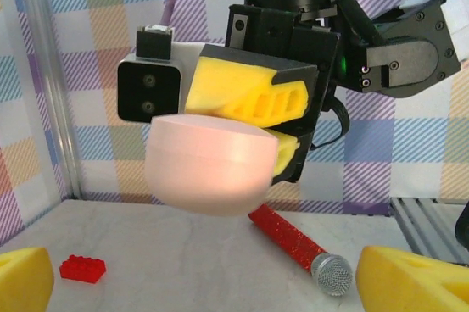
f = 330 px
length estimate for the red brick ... 7 cm
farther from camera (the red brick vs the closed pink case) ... The red brick
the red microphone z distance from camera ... 47 cm
